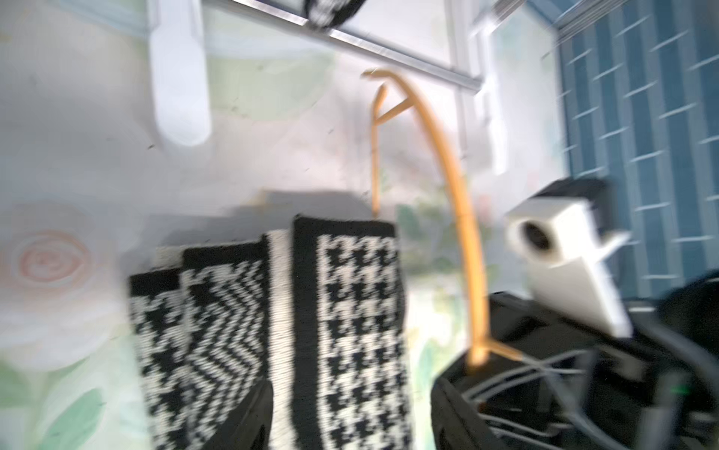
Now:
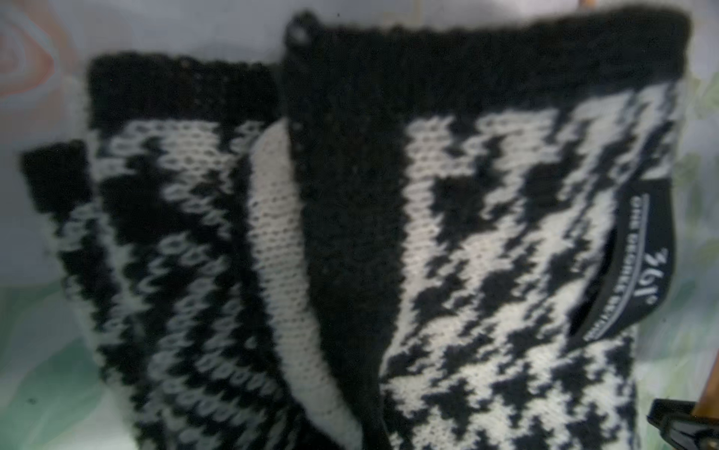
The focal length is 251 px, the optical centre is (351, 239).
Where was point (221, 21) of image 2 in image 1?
[168, 215]
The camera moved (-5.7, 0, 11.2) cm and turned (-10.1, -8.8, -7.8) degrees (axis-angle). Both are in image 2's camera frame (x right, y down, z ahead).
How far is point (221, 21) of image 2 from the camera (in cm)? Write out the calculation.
In image 1: (168, 215)
Lens distortion: small, but non-square pixels can throw off triangulation
Estimated depth ≈ 8.1 cm
